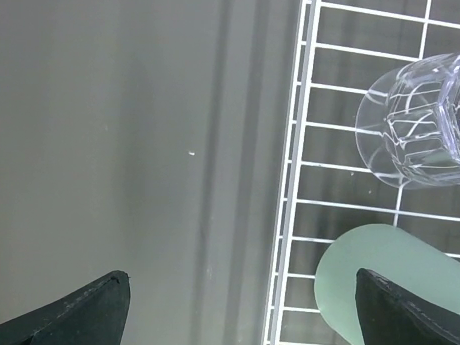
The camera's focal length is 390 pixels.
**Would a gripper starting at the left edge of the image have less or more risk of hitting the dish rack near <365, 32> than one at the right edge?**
Less

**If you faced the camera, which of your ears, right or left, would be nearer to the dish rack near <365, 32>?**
Left

